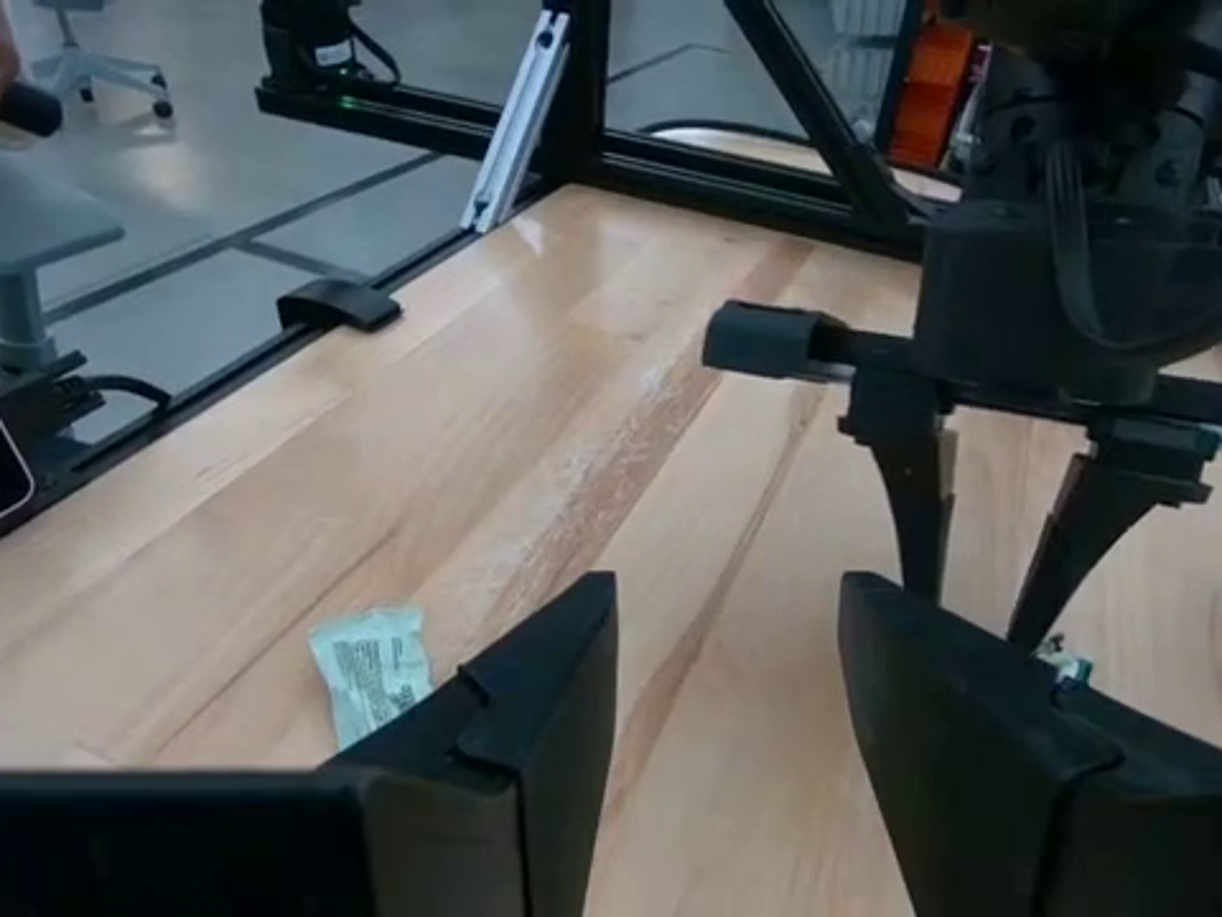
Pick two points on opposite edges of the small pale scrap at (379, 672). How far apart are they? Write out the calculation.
Actual span ≈ 2.7 cm
Endpoints: (330, 687), (425, 659)
Span in pixels = √((425 − 330)² + (687 − 659)²) = 99 px
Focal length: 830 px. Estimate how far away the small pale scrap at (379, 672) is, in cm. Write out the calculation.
Depth = focal length × actual span / span in pixels = 830 × 2.7 / 99 = 22.6 cm
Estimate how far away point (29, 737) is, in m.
0.223
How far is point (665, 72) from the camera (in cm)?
361.2
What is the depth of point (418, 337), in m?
0.402
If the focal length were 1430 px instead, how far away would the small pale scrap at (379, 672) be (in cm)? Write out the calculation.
Depth = focal length × actual span / span in pixels = 1430 × 2.7 / 99 = 39.0 cm
